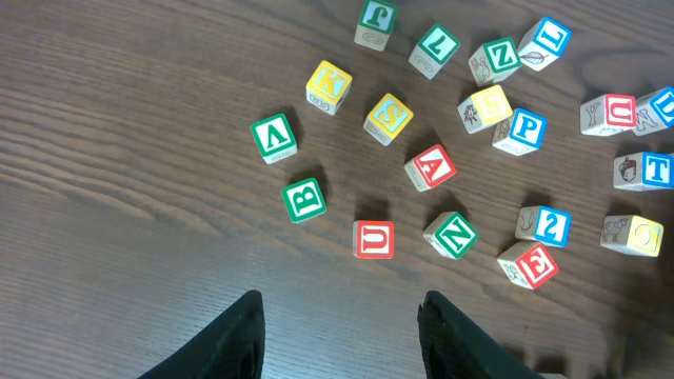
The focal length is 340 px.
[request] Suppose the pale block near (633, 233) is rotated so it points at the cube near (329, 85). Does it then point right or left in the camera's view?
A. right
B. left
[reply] B
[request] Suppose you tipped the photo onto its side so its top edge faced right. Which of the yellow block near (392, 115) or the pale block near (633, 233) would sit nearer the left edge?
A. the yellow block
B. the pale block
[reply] B
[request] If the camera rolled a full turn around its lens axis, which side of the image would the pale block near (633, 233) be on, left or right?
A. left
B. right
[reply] B
